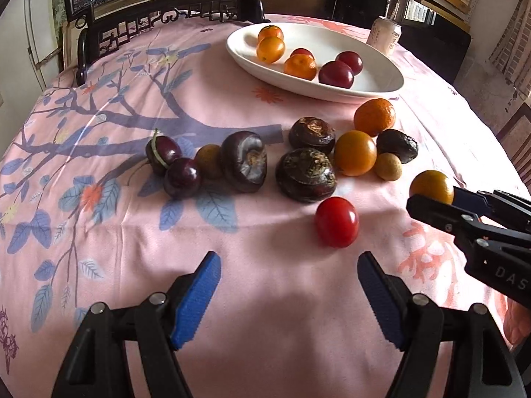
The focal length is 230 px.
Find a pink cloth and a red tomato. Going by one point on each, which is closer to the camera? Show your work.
Pink cloth: pixel (289, 353), depth ≈ 10.4 cm
Red tomato: pixel (336, 217), depth ≈ 13.3 cm
Depths: 10.4 < 13.3
Answer: pink cloth
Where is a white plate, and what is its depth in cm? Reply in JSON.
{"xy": [379, 79], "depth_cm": 29.0}
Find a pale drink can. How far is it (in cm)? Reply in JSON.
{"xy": [385, 32], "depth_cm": 35.2}
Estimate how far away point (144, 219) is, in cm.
13.3
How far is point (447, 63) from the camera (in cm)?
100.6
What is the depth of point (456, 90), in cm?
111.9
